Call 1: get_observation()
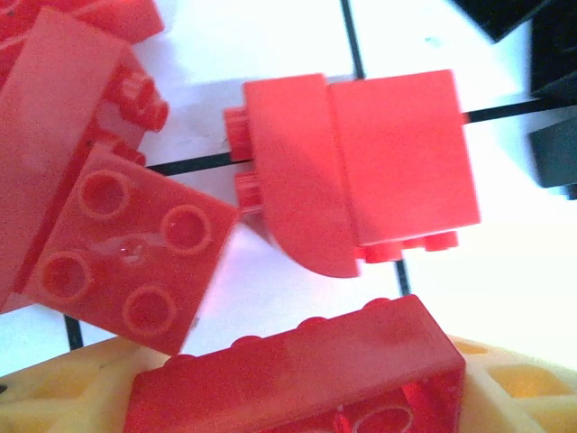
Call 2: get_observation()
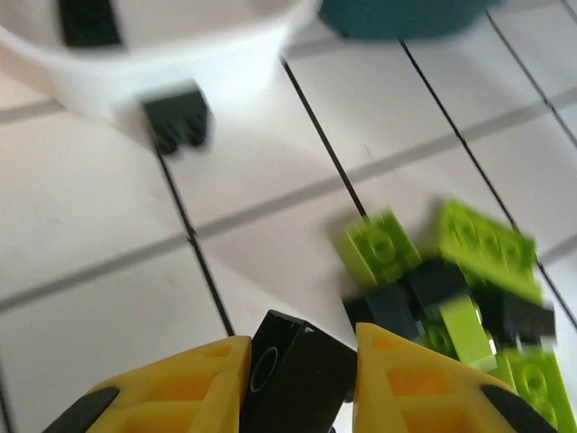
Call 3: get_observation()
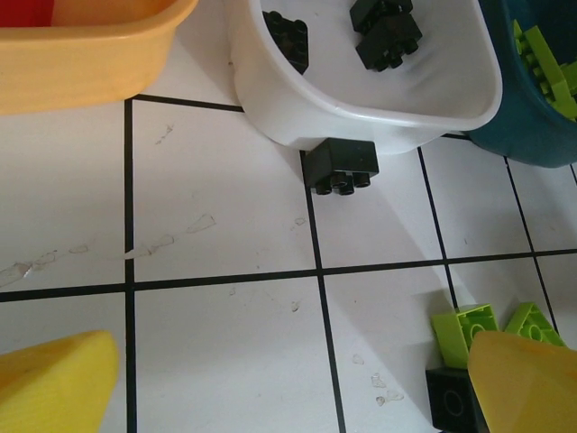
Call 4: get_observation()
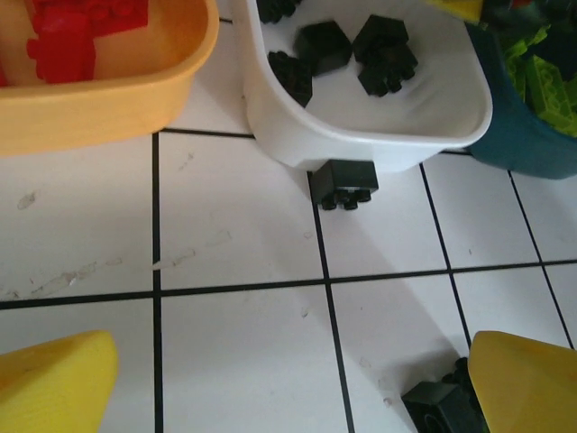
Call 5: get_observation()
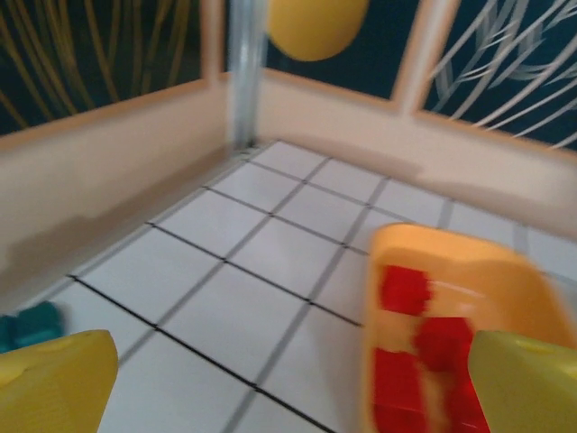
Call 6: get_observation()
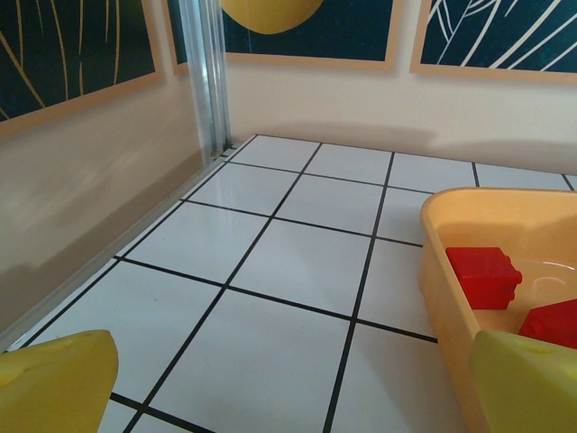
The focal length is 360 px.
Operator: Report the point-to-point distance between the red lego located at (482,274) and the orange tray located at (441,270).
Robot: 6.0 cm
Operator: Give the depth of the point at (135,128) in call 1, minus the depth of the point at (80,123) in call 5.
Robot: -27.2 cm
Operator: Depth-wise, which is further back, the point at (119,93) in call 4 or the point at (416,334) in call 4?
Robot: The point at (416,334) in call 4
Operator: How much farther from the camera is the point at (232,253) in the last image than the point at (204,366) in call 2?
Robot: 23.6 cm
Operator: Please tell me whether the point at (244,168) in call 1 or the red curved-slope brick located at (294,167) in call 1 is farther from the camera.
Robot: The point at (244,168) in call 1
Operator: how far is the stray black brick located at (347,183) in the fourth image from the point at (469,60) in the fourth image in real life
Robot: 13.0 cm
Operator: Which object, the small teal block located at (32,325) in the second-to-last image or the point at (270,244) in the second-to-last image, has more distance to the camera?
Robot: The point at (270,244) in the second-to-last image
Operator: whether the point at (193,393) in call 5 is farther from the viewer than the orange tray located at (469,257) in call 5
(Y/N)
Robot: N
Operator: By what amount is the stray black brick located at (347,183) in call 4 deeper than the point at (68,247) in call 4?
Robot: 3.4 cm
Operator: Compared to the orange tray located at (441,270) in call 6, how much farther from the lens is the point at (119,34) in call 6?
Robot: 16.5 cm
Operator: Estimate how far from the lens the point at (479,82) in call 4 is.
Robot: 23.8 cm
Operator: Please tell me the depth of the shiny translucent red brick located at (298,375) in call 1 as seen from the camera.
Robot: 6.1 cm
